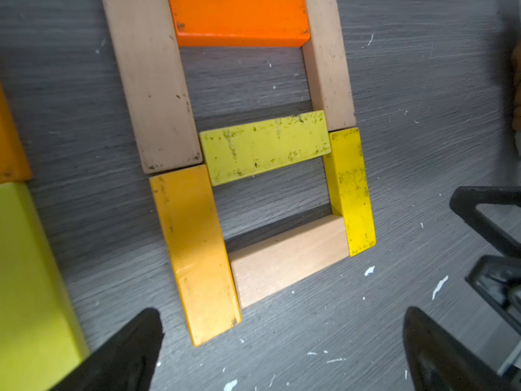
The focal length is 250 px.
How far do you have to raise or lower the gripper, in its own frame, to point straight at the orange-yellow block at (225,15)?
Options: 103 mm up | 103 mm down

103 mm up

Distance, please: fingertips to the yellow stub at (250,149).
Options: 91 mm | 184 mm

91 mm

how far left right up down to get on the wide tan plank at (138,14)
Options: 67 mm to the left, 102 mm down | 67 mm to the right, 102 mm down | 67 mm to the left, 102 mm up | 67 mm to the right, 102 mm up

67 mm to the left, 102 mm up

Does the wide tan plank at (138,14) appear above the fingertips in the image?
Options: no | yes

yes

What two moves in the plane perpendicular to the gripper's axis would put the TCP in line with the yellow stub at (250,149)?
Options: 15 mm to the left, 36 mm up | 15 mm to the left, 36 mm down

15 mm to the left, 36 mm up

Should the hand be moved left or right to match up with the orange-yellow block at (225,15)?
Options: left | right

left

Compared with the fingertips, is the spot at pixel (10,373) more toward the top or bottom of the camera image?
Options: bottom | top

bottom

